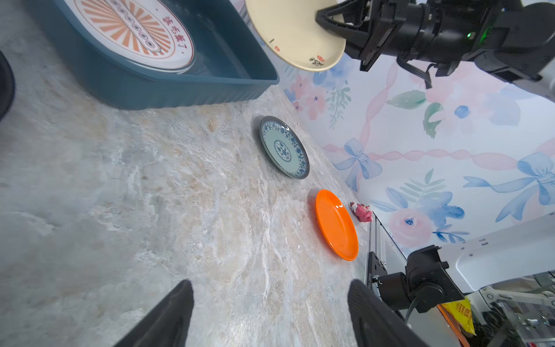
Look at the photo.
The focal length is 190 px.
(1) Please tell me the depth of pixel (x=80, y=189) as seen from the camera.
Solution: 6.4 in
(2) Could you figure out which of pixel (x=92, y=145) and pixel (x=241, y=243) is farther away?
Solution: pixel (x=241, y=243)
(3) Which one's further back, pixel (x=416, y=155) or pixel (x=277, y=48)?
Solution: pixel (x=416, y=155)
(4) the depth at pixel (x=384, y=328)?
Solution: 2.6 in
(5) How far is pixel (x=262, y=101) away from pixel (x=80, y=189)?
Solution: 15.2 in
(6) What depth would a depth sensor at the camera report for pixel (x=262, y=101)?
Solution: 18.8 in
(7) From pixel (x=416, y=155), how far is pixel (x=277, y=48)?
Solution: 21.1 in
